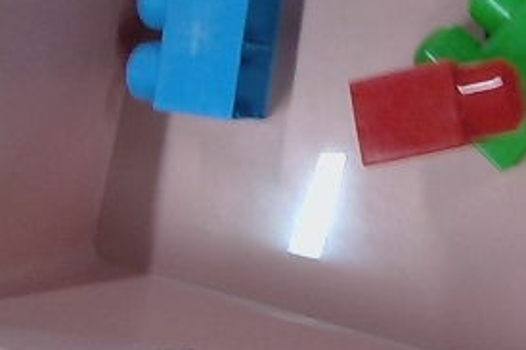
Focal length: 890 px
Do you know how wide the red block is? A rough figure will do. 29 millimetres
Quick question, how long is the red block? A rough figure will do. 59 millimetres
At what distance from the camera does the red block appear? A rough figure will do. 309 millimetres
